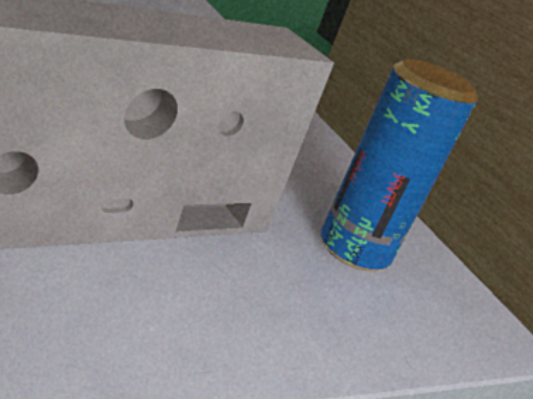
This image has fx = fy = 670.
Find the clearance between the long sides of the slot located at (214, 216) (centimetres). 2
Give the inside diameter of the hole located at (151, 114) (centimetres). 3
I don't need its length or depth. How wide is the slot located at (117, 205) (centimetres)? 1
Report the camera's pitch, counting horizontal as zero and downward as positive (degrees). 28
